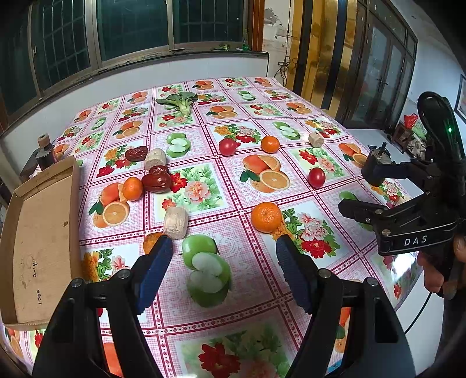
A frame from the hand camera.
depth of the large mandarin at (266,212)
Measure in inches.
8

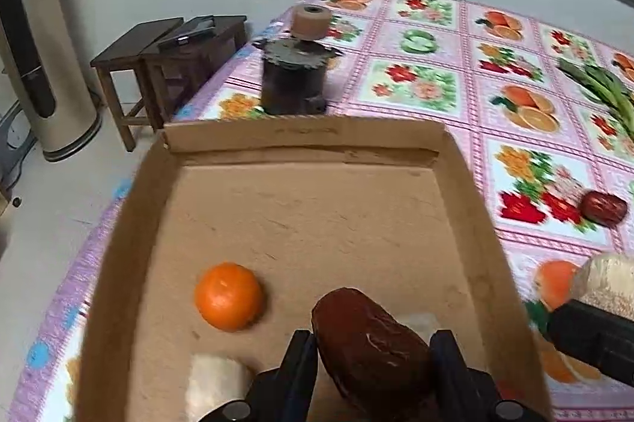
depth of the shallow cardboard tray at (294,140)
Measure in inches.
10

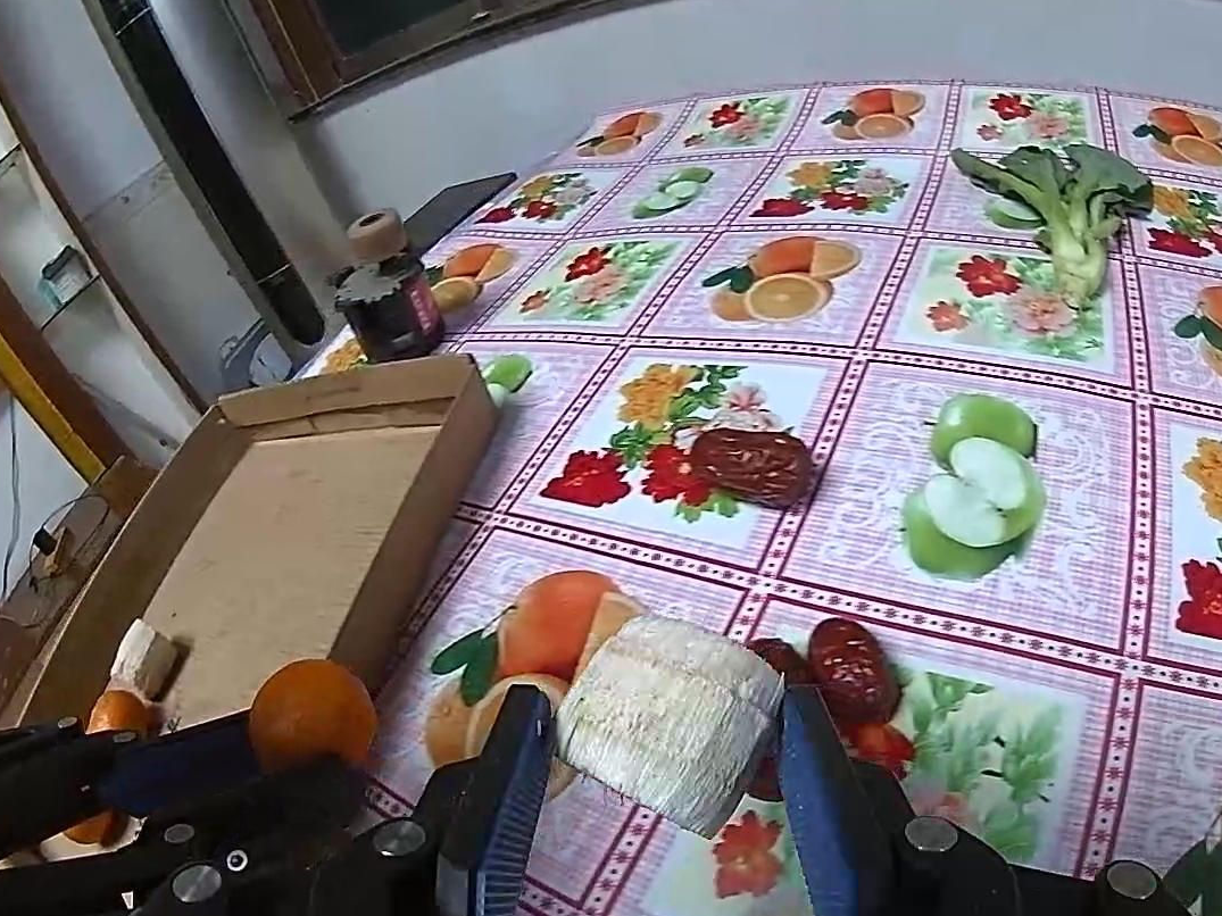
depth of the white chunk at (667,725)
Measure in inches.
4

